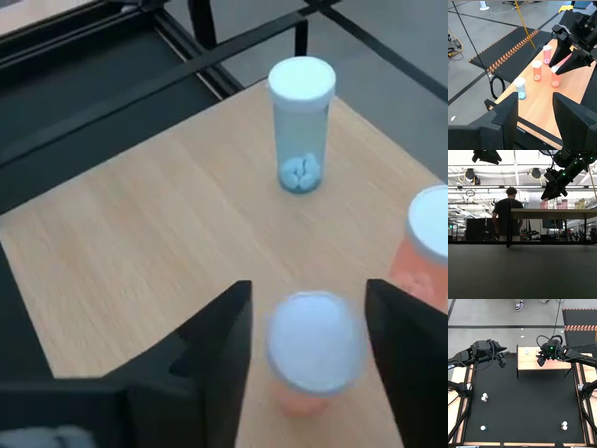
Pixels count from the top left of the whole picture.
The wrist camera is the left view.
Q: How far is the pink bottle near (308, 348) from where the fingertips are?
A: 1.5 centimetres
Q: what's the side-to-side gap from the fingers to the orange bottle near (445, 254)
a: right 4.0 centimetres b: left 4.0 centimetres
A: a
Q: How far does the arm still need to advance before the fingertips are even with the orange bottle near (445, 254)?
A: 0.9 centimetres
Q: I'd like the distance from the camera to the blue bottle near (302, 125).
a: 16.4 centimetres b: 25.0 centimetres
A: a
